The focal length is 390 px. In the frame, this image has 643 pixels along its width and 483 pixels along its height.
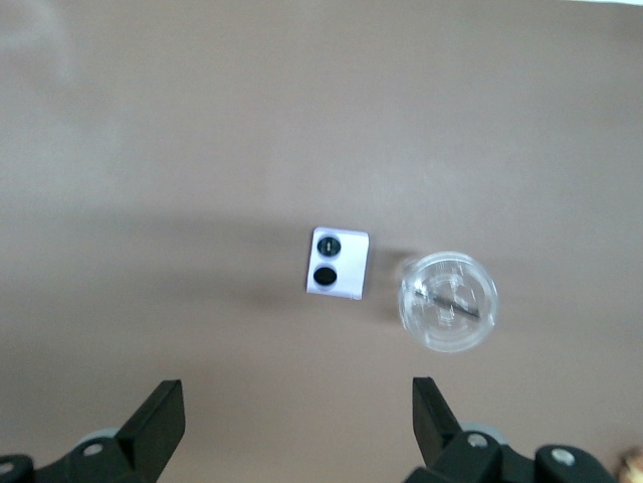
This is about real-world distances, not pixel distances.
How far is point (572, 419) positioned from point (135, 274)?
64.3cm

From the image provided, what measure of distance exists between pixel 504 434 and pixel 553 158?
15.14 inches

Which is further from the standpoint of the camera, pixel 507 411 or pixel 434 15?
pixel 507 411

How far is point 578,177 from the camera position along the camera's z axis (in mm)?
505

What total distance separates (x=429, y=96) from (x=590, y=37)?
0.696ft

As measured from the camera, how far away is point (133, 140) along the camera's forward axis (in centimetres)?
52.1

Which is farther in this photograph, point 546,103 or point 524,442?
point 524,442

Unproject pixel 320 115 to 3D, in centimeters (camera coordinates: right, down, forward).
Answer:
(-0.4, -16.7, 50.9)

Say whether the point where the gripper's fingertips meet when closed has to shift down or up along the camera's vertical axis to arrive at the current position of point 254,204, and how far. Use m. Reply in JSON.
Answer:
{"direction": "up", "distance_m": 0.111}

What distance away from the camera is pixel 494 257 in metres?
0.519

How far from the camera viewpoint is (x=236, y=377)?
549 mm

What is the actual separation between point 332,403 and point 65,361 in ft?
1.274

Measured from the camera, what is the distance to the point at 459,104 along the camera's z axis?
501 mm

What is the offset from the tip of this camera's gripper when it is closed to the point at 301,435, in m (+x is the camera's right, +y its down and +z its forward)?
(-0.021, 0.215, 0.390)

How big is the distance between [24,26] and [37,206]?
23.7cm

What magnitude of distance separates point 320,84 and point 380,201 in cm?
17.2

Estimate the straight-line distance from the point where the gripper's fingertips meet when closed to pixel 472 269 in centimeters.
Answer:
27.8

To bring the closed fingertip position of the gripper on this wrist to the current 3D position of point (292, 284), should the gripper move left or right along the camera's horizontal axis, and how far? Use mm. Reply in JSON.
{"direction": "left", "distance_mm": 32}

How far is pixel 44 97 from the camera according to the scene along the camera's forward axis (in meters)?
0.520

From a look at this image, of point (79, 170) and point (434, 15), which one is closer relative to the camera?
point (434, 15)

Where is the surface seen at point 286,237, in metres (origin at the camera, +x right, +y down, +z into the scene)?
(-0.050, -0.007, 0.527)

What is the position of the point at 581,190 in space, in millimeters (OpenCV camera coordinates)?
(338, -69, 506)

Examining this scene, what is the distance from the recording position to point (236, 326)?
542 millimetres

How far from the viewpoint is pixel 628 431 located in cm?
53.7

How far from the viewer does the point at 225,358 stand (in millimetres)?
547
